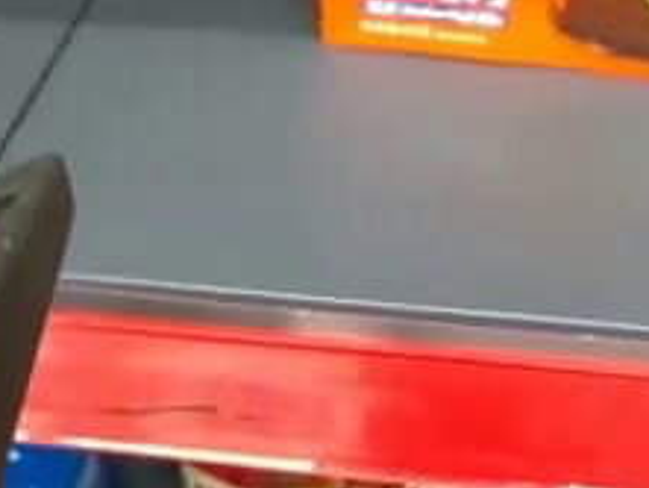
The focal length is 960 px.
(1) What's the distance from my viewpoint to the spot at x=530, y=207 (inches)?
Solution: 10.8
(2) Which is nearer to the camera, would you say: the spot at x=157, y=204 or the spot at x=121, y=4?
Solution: spot at x=157, y=204
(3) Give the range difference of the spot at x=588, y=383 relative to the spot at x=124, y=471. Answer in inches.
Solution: -16.0
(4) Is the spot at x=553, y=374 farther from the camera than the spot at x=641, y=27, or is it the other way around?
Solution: spot at x=641, y=27
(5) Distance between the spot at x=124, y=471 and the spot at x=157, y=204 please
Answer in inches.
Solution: 15.9
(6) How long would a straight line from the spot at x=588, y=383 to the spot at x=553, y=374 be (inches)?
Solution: 0.4
